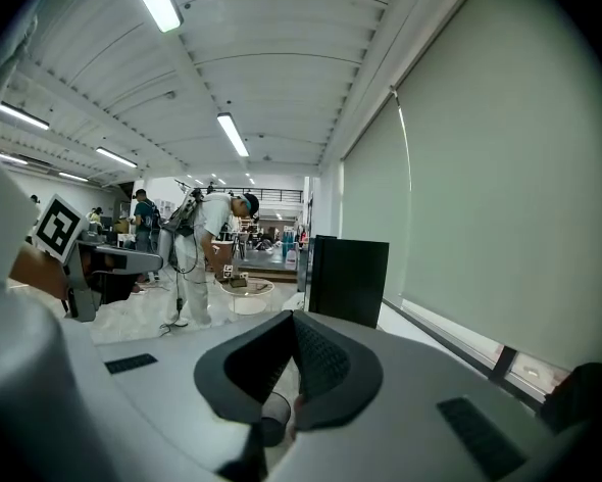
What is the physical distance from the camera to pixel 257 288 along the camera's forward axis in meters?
1.610

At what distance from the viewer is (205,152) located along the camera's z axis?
115.47 inches

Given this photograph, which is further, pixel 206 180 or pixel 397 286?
pixel 206 180

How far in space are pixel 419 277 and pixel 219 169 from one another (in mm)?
4528

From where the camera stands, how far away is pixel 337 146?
2.461 metres

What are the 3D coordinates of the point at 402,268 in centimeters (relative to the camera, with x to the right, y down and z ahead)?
(81.1, 21.7, 111.2)

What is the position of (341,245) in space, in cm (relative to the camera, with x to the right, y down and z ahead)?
(19.2, 2.2, 72.5)

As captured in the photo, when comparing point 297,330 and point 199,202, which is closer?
point 297,330

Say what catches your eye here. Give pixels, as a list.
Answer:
- person (207, 255)

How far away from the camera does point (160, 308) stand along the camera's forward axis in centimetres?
145.7

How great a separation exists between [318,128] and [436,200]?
7.489ft

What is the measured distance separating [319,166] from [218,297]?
3.616 metres

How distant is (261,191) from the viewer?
4664 mm

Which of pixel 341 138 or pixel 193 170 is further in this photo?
pixel 193 170

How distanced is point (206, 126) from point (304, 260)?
2.991 metres

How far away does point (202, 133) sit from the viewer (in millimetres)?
2220

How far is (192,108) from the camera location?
1.568m

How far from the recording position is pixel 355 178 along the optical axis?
217.3 centimetres
